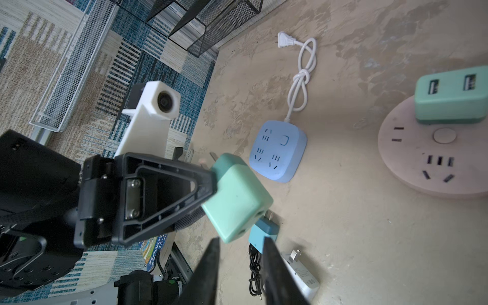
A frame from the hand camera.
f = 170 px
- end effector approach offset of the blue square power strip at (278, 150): 20.7 cm.
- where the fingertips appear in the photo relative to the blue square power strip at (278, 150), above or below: Below.
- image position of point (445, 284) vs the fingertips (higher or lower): Lower.
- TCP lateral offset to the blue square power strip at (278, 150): Right 6.3 cm.
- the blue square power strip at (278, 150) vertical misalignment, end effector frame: Down 4.5 cm.
